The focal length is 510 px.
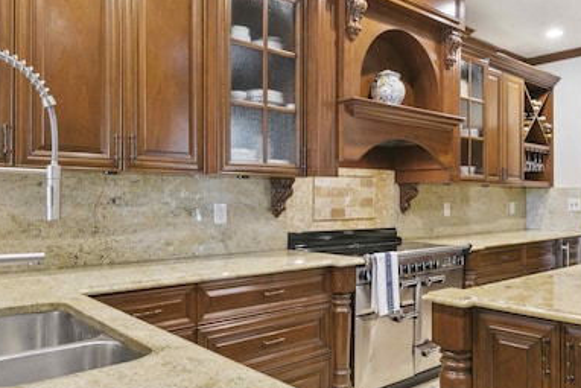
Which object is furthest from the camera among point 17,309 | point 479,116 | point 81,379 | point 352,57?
point 479,116

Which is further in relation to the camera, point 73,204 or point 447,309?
point 73,204

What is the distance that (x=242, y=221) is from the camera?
3027 millimetres

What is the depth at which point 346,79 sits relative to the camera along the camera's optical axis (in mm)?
2874

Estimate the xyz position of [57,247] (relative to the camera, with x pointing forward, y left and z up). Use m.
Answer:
(2.45, 1.06, -0.25)

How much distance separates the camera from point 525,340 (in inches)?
63.4

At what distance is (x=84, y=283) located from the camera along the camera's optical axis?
2029 mm

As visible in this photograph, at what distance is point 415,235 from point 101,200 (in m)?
2.46

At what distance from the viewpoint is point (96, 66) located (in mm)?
2268

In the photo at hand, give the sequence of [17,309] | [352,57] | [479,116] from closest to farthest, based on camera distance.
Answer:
[17,309] → [352,57] → [479,116]

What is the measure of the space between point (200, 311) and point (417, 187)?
2.33m

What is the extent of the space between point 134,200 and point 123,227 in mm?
147

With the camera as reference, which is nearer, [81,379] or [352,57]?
[81,379]

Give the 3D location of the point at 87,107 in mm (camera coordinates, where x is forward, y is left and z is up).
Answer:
(2245, 847, 364)

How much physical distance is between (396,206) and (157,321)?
2.27 meters

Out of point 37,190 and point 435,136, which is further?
point 435,136

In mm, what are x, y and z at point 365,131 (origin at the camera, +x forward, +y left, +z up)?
(2955, -441, 361)

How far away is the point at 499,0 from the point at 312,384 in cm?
298

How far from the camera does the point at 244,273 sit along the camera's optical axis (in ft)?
7.70

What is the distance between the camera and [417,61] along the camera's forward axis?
11.2ft

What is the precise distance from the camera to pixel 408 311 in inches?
121

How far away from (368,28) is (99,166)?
5.56 feet

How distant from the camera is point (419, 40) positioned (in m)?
3.27
